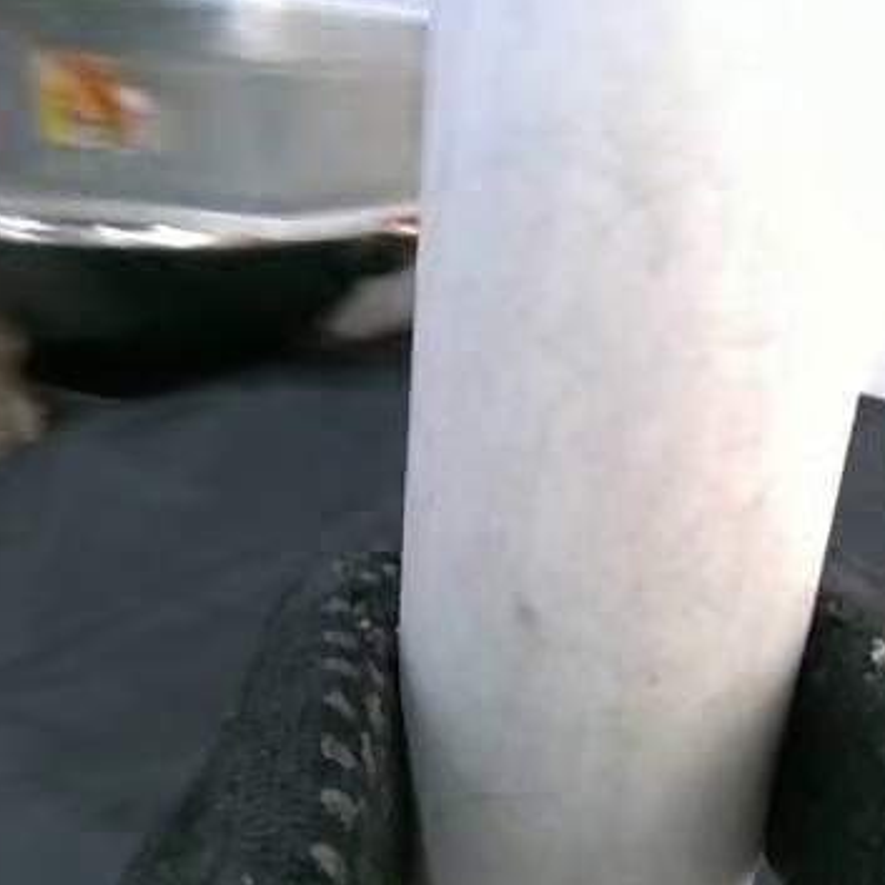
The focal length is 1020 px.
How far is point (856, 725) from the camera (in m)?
0.069
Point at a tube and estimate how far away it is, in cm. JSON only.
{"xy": [640, 349], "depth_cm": 6.0}
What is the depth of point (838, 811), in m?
0.069
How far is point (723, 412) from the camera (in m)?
0.062
